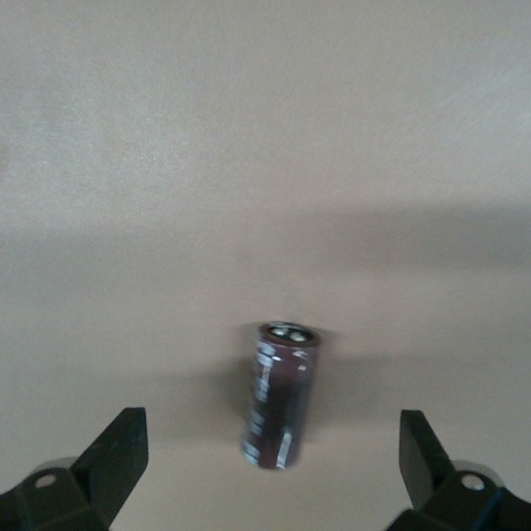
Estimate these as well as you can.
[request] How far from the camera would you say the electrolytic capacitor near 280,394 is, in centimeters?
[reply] Approximately 18.9 cm
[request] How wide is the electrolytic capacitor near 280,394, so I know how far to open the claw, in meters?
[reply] Approximately 0.026 m
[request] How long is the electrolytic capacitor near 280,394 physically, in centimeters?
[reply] Approximately 6.7 cm
